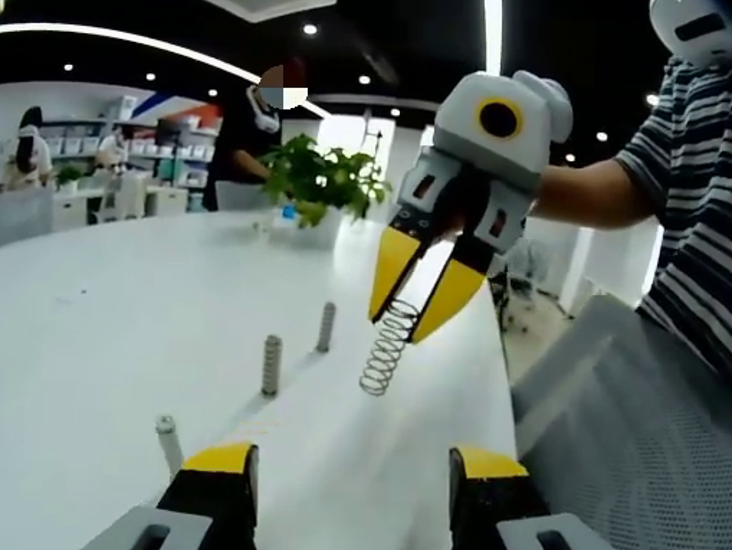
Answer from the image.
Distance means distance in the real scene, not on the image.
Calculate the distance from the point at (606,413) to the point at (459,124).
around 29.3 cm
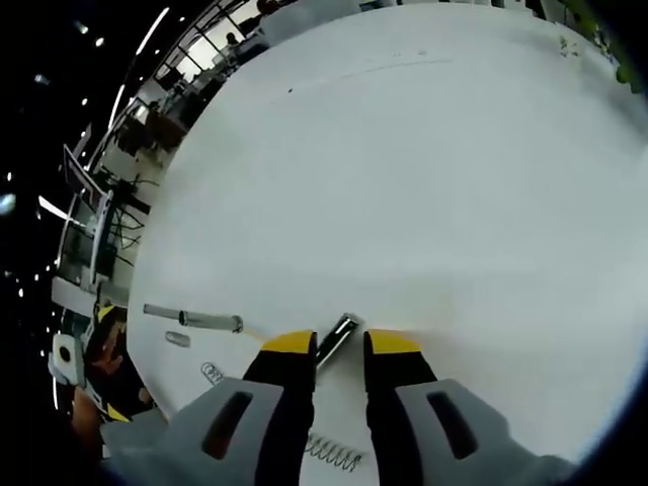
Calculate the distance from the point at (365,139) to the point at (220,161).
around 24.4 cm
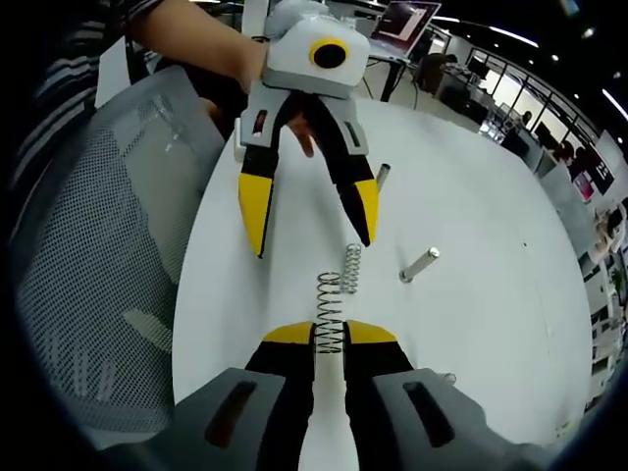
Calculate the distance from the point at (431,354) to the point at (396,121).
around 50.3 cm
